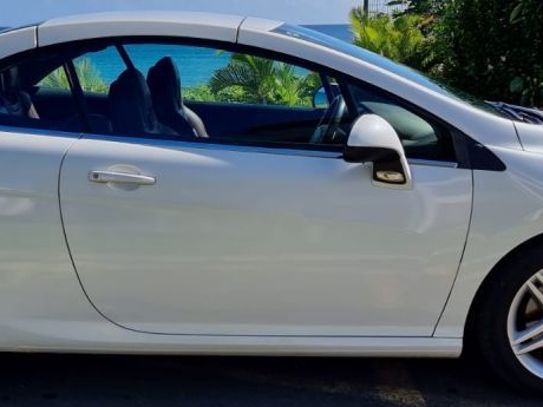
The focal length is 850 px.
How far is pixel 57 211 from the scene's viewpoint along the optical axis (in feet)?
10.6

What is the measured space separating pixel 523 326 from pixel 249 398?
1.17 m

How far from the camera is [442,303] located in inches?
132

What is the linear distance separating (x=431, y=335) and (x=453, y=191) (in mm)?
587

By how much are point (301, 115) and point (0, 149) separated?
1.24 m

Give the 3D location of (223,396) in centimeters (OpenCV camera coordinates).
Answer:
(-21, 83, 357)

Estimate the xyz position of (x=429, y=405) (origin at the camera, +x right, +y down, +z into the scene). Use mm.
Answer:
(653, 840, 3485)

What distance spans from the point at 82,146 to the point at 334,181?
0.99 metres

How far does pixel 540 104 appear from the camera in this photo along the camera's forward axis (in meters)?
10.3

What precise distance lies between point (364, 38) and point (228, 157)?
9946 mm

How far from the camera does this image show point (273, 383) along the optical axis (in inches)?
146

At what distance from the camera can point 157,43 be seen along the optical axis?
11.6 feet

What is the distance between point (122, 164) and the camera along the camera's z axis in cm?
326

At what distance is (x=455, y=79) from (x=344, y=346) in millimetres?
8186

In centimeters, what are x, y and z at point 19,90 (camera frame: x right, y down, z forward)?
(-102, -46, 344)

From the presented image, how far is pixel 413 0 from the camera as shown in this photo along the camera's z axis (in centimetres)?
1304

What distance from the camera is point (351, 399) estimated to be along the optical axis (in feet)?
11.6

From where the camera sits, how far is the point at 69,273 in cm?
330
